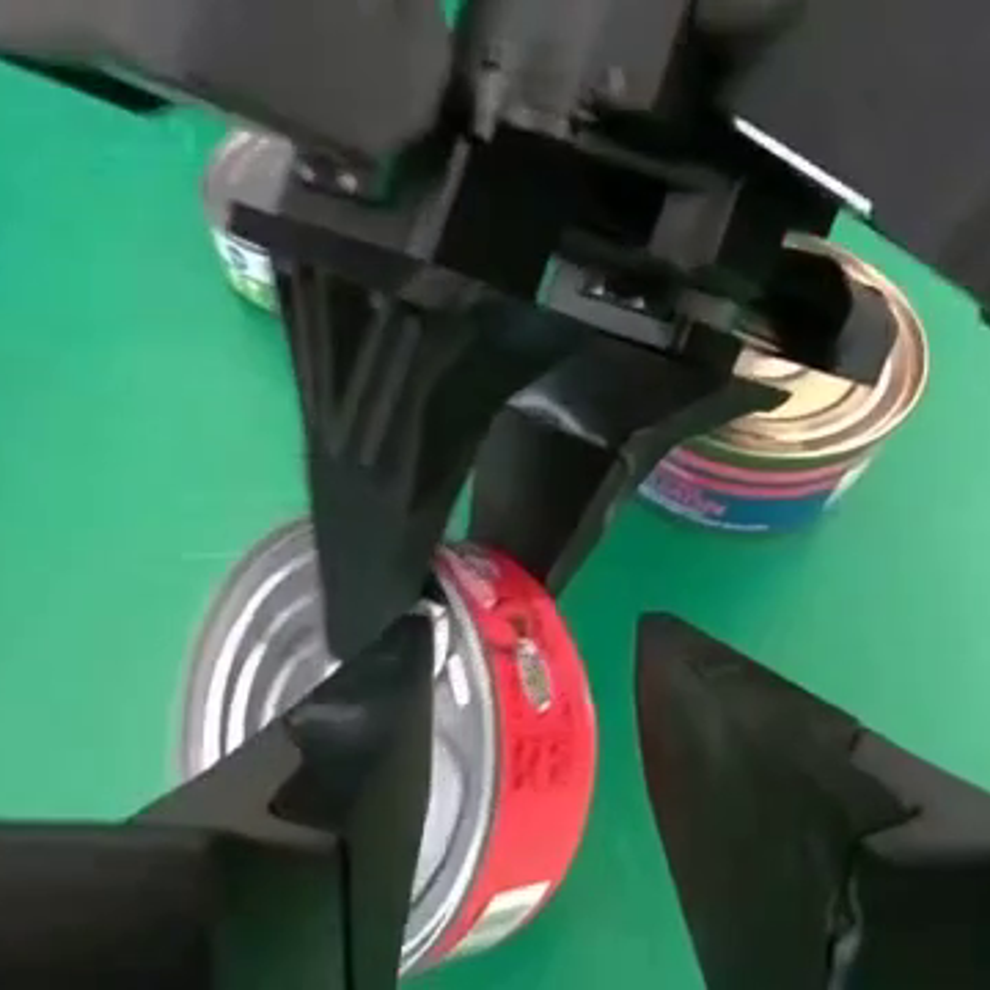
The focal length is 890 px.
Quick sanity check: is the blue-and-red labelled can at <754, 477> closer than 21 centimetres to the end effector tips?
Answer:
yes
